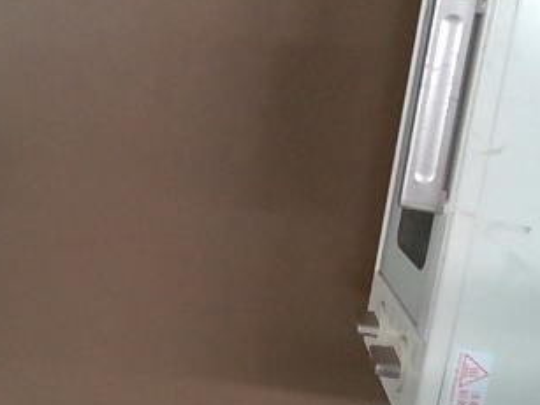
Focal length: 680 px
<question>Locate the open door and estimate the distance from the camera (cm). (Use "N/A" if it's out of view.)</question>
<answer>N/A</answer>
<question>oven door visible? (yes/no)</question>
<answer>Yes.</answer>
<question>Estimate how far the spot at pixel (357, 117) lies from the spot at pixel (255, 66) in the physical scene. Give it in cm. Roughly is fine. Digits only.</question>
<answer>10</answer>
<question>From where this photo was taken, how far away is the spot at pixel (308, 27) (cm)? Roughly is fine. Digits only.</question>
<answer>58</answer>
